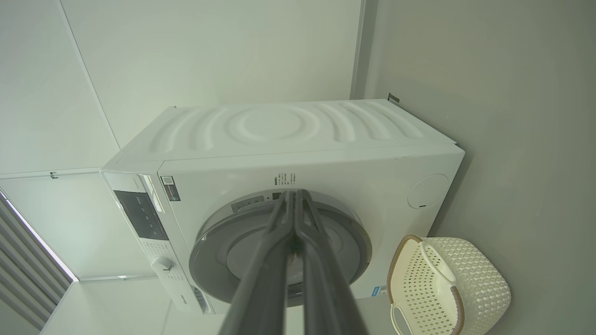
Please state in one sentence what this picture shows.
The picture shows a white front-loading washing machine beside a woven-look basket, seen sideways past the dark gripper of a robot or hand-held device.
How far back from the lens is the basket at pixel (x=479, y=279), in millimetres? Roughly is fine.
Approx. 413 millimeters.
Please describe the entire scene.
A white front-loading appliance with a round, dark door stands against pale walls on a plain grey floor, and the whole view is rotated sideways. A cream-coloured perforated basket rests on the floor near the appliance. A dark gripper extends into the view from the edge of the image, in front of the round door.
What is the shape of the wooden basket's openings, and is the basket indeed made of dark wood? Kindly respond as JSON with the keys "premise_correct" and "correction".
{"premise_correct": false, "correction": "The basket is not dark wood; it is cream-coloured, appears to be plastic, and has many small holes."}
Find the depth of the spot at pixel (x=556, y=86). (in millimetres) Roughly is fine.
Approx. 319 millimeters.
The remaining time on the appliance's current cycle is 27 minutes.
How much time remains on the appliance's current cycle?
The appliance's current cycle has 27 minutes remaining.
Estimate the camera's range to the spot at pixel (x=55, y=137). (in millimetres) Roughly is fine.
Approx. 909 millimeters.
